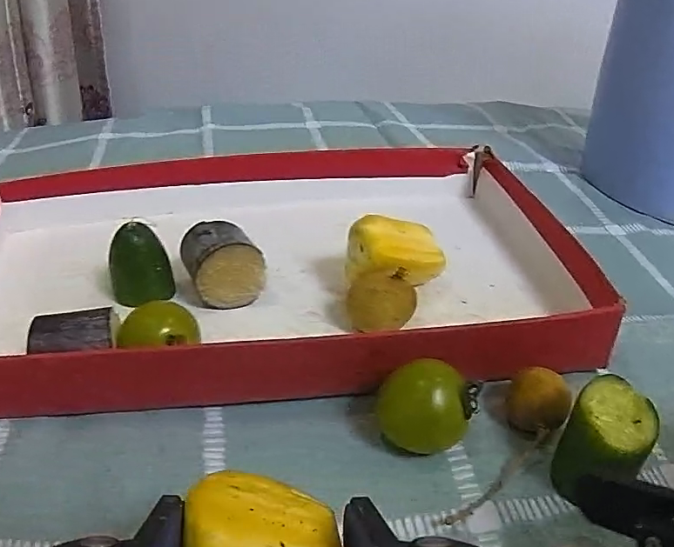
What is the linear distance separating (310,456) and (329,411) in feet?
0.083

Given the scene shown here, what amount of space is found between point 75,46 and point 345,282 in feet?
3.480

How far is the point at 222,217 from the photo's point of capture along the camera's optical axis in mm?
394

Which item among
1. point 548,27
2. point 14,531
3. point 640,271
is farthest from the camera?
point 548,27

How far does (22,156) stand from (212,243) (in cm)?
30.3

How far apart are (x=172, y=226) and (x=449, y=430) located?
0.224 meters

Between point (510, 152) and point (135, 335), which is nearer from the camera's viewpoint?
point (135, 335)

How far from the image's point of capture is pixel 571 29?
3.844 feet

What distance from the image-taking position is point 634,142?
447 millimetres

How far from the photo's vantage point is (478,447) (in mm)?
243

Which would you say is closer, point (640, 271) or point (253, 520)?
point (253, 520)

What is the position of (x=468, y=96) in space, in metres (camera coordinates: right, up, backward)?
(0.265, 0.355, -1.248)

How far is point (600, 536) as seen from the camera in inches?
8.10

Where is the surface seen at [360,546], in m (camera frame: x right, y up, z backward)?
(0.005, -0.051, -0.115)

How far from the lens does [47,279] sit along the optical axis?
0.331m

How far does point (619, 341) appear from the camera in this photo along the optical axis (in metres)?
0.309

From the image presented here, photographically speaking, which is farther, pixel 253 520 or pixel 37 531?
pixel 37 531

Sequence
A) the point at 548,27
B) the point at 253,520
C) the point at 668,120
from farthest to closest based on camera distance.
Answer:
the point at 548,27 > the point at 668,120 > the point at 253,520

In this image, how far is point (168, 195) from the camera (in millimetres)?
394

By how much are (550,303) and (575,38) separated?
3.449 feet

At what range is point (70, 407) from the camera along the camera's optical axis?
0.240m

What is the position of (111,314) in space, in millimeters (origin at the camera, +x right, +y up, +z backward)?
(-88, -15, -244)

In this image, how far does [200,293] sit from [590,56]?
3.807 feet
